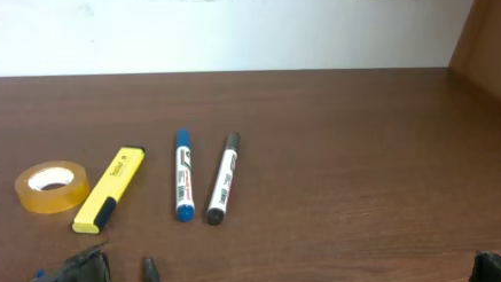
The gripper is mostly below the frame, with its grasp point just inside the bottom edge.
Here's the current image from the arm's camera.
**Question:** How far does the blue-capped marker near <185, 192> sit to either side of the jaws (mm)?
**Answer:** 101 mm left, approximately.

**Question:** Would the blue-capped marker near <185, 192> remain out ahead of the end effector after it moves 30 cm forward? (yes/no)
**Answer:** no

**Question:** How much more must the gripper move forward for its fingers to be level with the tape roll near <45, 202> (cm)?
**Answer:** 19.4 cm.

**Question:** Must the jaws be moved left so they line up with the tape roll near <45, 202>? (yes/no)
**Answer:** yes

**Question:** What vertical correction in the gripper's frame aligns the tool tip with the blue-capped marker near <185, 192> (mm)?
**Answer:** Go 121 mm down.

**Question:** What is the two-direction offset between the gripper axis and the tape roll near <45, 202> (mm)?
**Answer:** It's 217 mm left and 117 mm down.

